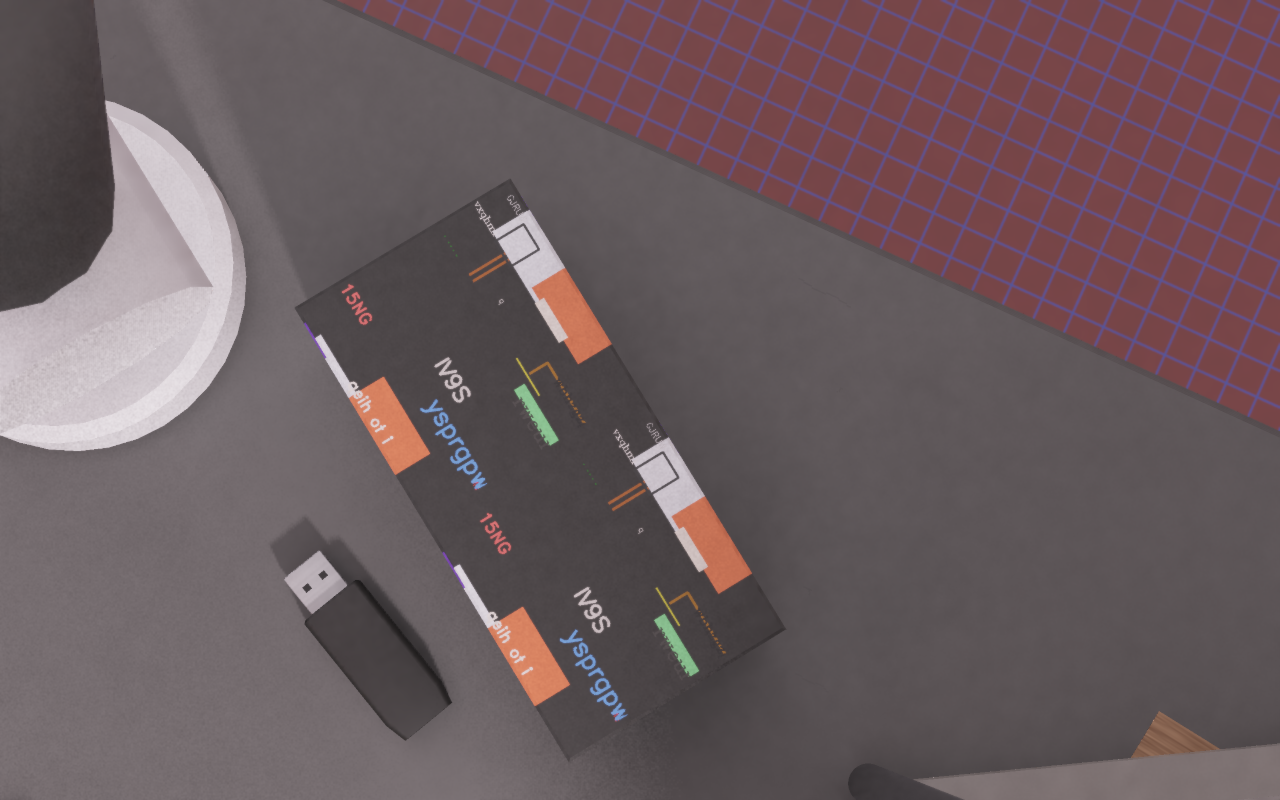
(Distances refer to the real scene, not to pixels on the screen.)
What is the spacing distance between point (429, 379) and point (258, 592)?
10.5 centimetres

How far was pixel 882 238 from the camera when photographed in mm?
1590

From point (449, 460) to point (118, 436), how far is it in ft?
0.35

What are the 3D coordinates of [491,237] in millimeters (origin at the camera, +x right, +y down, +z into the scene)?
(-35, -38, 674)

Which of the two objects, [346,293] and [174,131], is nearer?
[346,293]

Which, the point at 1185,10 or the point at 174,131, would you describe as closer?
the point at 174,131

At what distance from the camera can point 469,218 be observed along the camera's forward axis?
0.67m

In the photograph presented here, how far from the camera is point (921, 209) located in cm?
159.2

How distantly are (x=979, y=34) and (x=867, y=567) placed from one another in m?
0.90

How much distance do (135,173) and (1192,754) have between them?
0.30m

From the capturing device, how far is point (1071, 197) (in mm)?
1594

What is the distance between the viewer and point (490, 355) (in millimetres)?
671

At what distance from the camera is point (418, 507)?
0.67 metres

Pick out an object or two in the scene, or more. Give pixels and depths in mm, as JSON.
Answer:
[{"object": "box", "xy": [540, 469], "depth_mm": 669}]

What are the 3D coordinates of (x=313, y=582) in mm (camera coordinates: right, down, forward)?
(-84, 47, 738)

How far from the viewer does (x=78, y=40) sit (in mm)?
483

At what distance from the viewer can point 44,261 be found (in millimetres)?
589

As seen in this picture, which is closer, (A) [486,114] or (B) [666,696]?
(B) [666,696]
